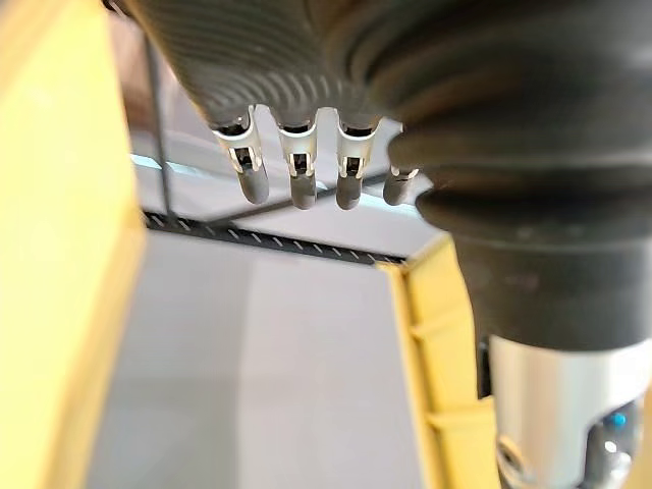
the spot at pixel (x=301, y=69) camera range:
7.9 centimeters
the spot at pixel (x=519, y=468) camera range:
6.1 centimeters
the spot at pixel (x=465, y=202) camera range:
6.0 centimeters
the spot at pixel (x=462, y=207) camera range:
6.1 centimeters
